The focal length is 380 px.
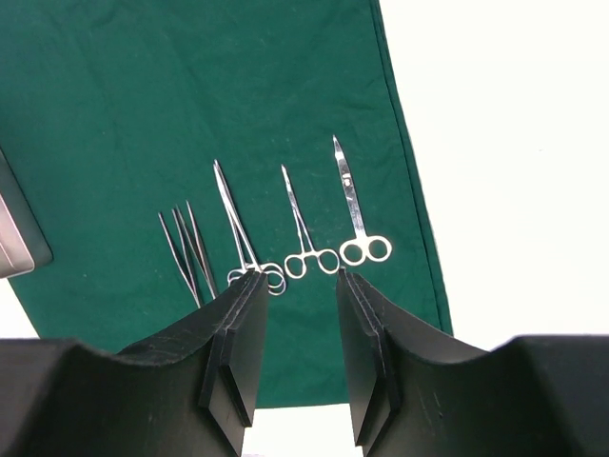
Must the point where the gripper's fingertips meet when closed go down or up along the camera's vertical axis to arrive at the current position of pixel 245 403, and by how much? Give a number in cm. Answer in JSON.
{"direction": "down", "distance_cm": 3.0}

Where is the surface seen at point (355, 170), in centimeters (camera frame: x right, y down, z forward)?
(5.2, -5.6, 37.1)

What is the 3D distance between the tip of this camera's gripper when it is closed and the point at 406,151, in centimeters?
24.5

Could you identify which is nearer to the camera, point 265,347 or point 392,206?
point 392,206

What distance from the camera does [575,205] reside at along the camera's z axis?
33.0 cm

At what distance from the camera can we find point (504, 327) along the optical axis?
381 millimetres

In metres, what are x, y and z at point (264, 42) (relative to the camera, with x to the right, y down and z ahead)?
(-0.037, -0.177, 0.358)

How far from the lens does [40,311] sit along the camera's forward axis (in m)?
0.558

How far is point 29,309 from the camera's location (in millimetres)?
564

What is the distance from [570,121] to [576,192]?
0.063 metres

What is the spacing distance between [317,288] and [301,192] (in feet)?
0.359

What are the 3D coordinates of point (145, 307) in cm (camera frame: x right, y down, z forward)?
(-21.0, 10.7, 49.8)

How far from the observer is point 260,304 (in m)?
0.135

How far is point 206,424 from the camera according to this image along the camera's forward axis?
0.064 metres

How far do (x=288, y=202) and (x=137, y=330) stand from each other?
297 millimetres

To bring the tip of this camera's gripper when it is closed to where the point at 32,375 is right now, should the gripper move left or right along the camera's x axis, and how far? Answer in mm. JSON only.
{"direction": "left", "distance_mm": 19}

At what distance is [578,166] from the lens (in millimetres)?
321

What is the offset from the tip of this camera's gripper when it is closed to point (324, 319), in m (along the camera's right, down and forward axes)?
(0.029, 0.087, 0.281)

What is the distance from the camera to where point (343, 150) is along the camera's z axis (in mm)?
368

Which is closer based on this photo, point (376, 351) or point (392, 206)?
point (376, 351)

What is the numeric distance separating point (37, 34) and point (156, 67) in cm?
15.5

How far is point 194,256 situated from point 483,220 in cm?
32.1

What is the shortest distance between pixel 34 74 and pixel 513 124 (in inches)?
20.48

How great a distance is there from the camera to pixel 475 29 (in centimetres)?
31.1

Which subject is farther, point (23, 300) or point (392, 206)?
point (23, 300)

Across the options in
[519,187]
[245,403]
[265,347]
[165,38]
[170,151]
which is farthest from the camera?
[265,347]

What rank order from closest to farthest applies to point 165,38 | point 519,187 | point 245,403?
point 245,403 → point 519,187 → point 165,38
